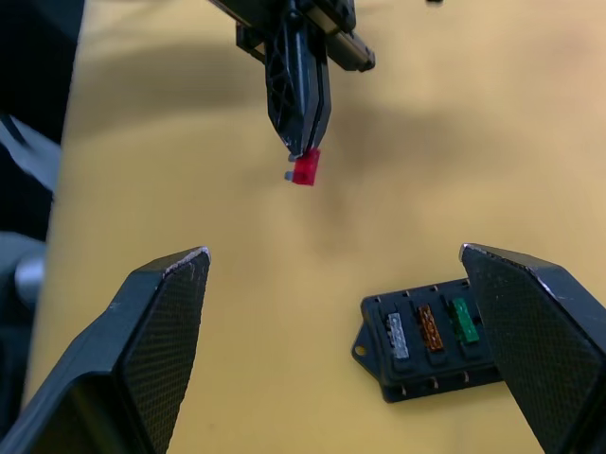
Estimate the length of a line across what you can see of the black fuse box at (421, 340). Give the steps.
Actual size ≈ 5.1 cm
Opposite edges: (411, 289), (432, 393)
Size in pixels = sqrt((432 - 411)^2 + (393 - 289)^2) = 106 px
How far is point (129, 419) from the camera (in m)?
0.060
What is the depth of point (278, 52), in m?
0.189
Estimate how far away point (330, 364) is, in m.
0.185
